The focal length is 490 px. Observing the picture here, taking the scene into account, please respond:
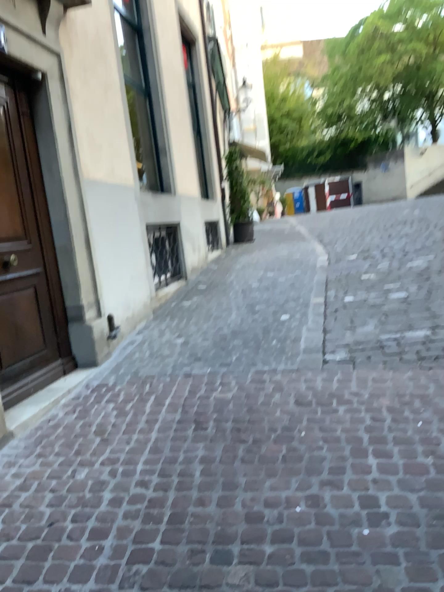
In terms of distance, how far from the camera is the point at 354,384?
3.02 meters

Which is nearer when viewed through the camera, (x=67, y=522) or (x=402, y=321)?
(x=67, y=522)

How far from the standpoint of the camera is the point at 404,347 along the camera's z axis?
11.5 feet

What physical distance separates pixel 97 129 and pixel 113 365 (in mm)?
2126

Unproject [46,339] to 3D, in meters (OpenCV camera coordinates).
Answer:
(-1.32, 0.38, 3.73)

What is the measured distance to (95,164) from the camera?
4398 mm

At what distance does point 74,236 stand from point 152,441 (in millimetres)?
2026

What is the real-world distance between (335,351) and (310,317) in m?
0.97

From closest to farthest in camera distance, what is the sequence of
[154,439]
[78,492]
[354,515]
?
[354,515]
[78,492]
[154,439]

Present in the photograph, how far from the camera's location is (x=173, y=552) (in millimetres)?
1803

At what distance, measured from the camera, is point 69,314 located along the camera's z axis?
3988 millimetres

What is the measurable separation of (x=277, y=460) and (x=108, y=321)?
7.97 feet

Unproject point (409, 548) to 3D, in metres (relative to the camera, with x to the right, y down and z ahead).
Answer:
(0.64, 0.88, 1.68)

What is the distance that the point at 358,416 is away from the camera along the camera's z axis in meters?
2.62

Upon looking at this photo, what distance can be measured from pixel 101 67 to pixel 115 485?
3733 millimetres

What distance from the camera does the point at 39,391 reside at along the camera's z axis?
11.3 feet

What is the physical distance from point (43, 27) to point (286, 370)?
3.14 m

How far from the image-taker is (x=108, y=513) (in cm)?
210

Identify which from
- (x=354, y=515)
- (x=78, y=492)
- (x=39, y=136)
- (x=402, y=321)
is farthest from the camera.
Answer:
(x=402, y=321)

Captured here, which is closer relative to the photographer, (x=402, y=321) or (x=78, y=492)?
(x=78, y=492)

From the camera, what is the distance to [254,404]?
9.66 ft

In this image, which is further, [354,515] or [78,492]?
[78,492]

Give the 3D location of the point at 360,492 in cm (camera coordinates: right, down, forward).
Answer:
(57, 82, 200)
